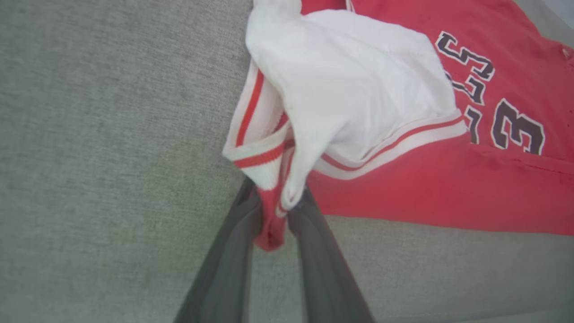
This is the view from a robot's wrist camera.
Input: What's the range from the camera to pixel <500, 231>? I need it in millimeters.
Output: About 181 millimeters from the camera.
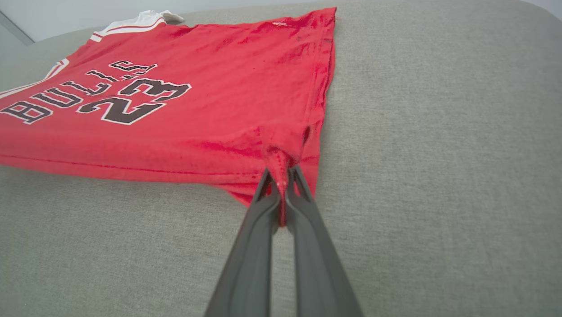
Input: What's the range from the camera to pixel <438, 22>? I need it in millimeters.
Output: About 278 millimeters from the camera.
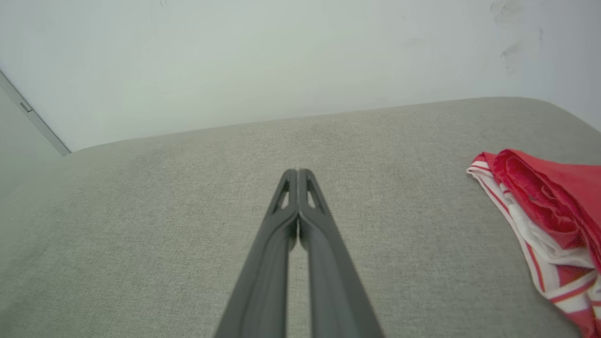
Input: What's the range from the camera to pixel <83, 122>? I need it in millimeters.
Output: About 805 millimeters from the camera.
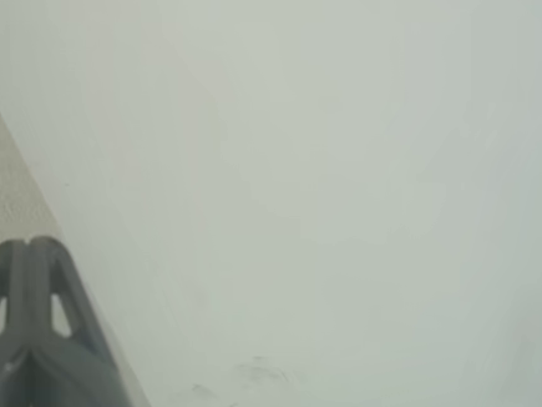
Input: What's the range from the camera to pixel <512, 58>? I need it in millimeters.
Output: About 710 millimeters from the camera.
